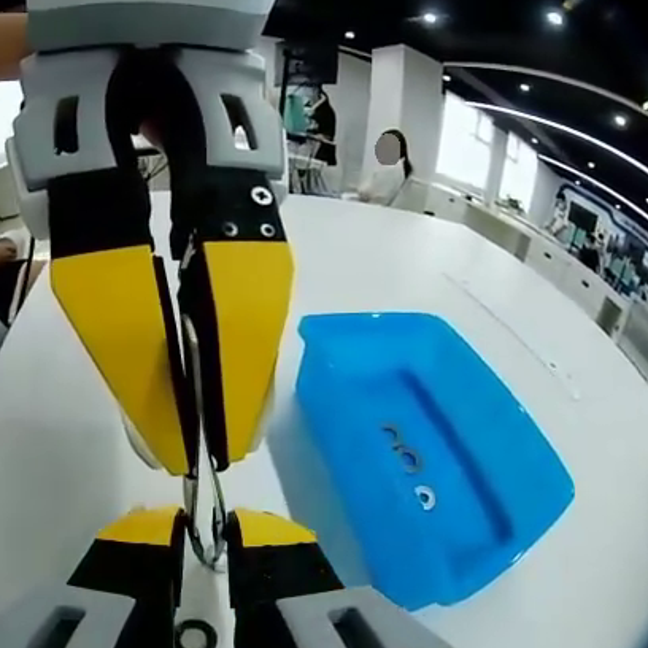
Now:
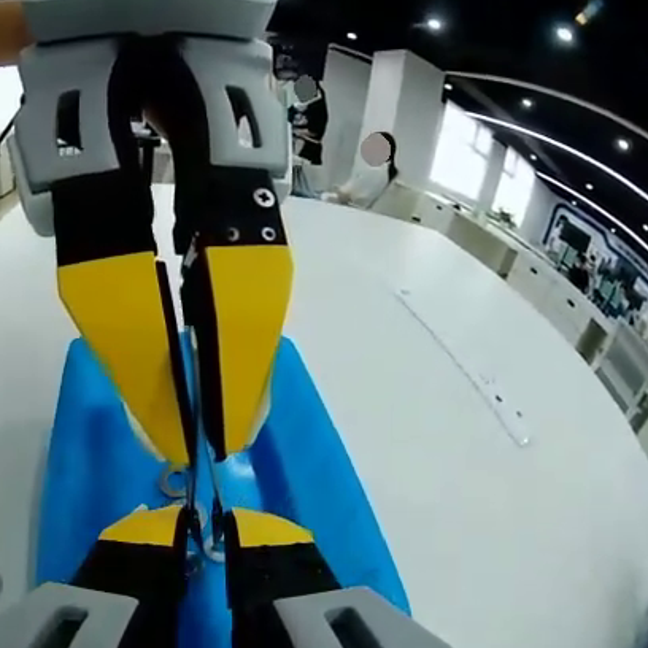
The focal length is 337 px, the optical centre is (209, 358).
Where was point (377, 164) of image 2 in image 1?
[391, 162]
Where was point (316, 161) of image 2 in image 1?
[332, 162]
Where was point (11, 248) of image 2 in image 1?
hidden
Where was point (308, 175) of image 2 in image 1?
[325, 176]
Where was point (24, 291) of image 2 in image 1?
hidden
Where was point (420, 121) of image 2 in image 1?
[423, 115]
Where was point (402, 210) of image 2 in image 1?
[415, 205]
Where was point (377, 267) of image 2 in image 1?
[435, 262]
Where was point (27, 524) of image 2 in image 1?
[281, 501]
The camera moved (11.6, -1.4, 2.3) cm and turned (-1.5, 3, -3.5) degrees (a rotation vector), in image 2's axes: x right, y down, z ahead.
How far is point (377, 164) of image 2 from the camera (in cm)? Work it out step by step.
In image 1: (391, 162)
Lens distortion: too large to triangulate
Estimated depth ≈ 167.2 cm
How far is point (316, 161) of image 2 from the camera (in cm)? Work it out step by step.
In image 1: (332, 162)
Lens distortion: too large to triangulate
Estimated depth ≈ 219.9 cm
